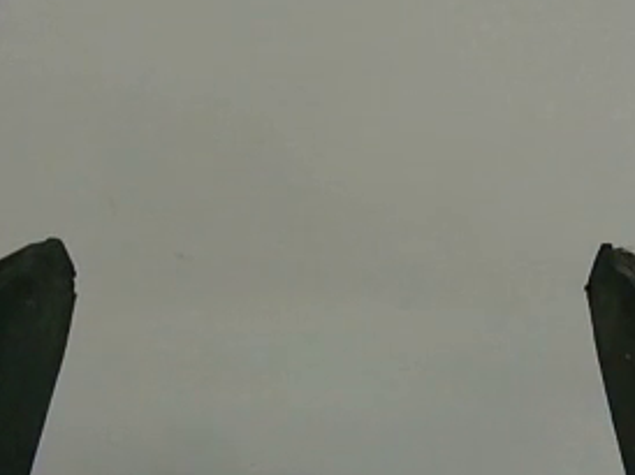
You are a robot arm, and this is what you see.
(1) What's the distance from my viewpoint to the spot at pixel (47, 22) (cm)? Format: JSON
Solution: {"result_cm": 48.0}
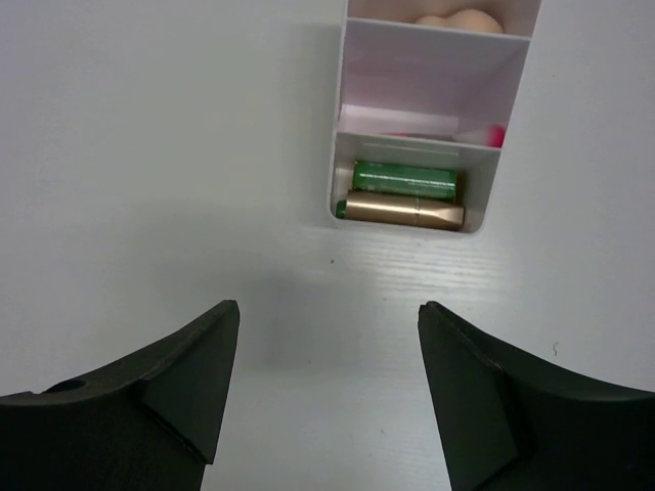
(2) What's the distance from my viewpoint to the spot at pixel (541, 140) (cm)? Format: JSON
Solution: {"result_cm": 31.1}
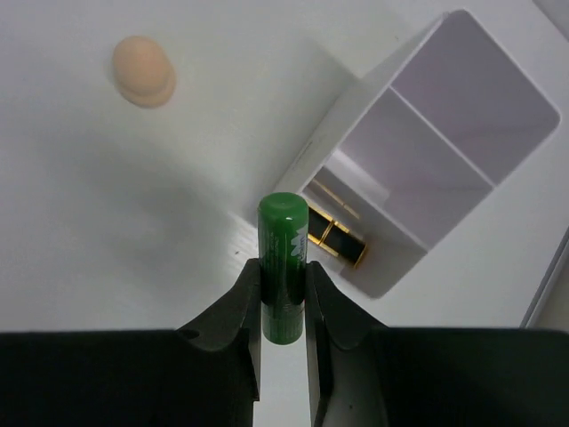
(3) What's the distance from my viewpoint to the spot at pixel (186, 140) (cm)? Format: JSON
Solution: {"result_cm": 26.6}
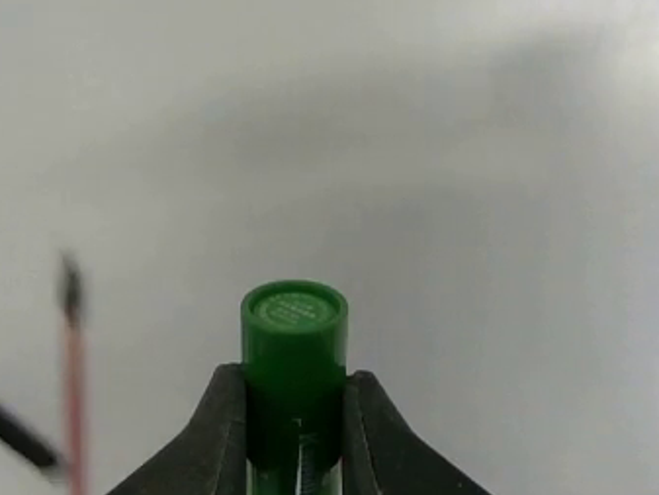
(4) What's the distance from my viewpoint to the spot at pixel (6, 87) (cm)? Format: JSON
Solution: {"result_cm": 27.0}
